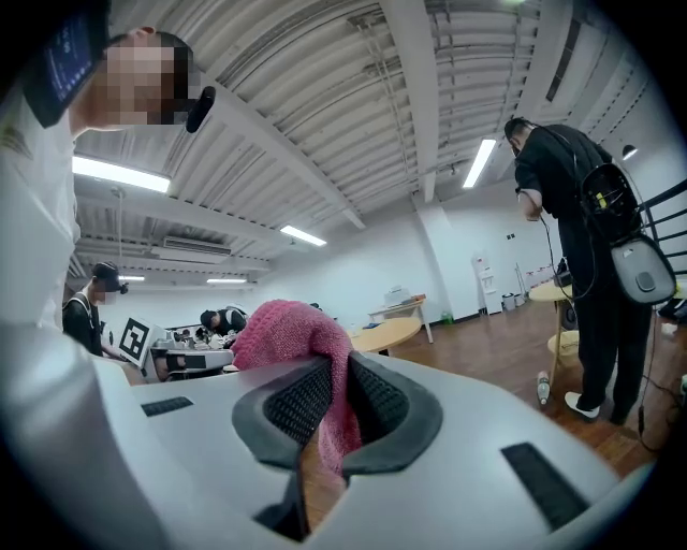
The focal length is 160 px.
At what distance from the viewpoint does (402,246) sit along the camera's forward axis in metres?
3.600

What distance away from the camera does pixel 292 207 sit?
2932mm

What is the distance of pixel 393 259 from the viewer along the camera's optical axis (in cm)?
367.3

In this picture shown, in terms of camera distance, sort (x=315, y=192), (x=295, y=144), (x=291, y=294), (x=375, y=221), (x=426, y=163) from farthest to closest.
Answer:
(x=291, y=294)
(x=375, y=221)
(x=315, y=192)
(x=426, y=163)
(x=295, y=144)

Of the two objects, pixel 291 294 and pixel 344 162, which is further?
pixel 291 294

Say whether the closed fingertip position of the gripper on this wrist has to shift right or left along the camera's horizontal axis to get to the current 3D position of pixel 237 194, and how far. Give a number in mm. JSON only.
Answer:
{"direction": "left", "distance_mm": 1596}

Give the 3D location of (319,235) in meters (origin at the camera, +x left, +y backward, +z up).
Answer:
(0.613, -4.502, 1.001)

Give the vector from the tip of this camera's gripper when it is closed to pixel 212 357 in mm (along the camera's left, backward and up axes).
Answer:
(172, -65, -67)

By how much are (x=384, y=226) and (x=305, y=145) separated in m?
2.613

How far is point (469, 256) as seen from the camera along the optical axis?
2.998 meters

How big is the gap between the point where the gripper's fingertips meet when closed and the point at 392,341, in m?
1.057

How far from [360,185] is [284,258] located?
130.46 inches

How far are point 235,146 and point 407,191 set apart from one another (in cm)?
337.4

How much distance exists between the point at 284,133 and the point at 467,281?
3.998 metres

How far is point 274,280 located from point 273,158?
13.449ft

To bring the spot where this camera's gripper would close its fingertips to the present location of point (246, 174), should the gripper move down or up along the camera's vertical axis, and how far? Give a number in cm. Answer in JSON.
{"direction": "up", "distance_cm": 137.2}

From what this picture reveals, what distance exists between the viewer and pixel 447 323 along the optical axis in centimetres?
304.8

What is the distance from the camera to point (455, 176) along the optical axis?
9.564 feet

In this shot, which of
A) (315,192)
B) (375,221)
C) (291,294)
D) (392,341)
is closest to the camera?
(392,341)

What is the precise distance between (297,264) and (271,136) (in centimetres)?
377.4

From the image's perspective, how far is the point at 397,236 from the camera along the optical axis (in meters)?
3.645

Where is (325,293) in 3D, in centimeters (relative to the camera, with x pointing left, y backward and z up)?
(41.3, -436.6, -63.3)

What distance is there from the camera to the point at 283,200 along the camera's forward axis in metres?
2.637

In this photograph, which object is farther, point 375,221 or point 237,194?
point 375,221

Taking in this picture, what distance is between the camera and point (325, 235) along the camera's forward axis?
441.9 cm

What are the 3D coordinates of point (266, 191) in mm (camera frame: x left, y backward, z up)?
(1188, -2297, 1270)

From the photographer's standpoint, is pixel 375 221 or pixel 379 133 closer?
pixel 379 133
